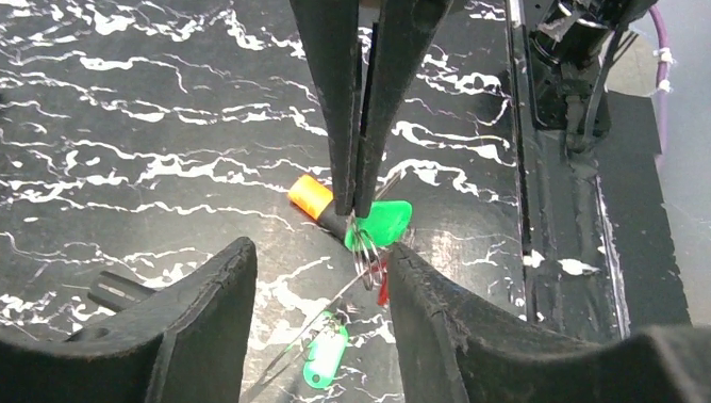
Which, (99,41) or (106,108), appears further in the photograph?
(99,41)

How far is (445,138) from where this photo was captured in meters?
0.426

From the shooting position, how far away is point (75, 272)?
0.353 m

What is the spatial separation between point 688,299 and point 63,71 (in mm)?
589

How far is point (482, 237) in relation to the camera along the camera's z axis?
388 millimetres

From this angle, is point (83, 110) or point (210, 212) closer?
point (210, 212)

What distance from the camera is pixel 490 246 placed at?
0.386 meters

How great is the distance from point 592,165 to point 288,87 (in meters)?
0.286

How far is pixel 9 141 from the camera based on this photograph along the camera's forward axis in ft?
1.297

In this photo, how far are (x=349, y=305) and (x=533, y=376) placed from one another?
31.8 cm

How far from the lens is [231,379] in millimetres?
110

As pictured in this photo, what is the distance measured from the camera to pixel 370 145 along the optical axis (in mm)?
143

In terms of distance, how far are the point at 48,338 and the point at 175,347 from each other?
34.2 cm

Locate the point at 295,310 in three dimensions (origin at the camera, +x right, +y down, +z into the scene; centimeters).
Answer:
(-4.7, 8.4, 35.3)

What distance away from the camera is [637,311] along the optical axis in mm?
370

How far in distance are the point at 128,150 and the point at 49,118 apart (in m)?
0.088

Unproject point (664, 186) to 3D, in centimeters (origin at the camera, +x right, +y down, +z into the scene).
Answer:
(27.2, -1.4, 41.9)

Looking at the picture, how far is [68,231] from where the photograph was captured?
36.6 cm

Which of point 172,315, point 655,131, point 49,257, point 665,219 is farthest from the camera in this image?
point 655,131

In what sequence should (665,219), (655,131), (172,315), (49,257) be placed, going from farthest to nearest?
1. (655,131)
2. (665,219)
3. (49,257)
4. (172,315)

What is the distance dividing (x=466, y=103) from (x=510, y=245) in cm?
14.2

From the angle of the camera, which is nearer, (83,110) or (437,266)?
(437,266)

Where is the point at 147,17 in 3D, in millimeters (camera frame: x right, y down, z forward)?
(-218, -193, 464)
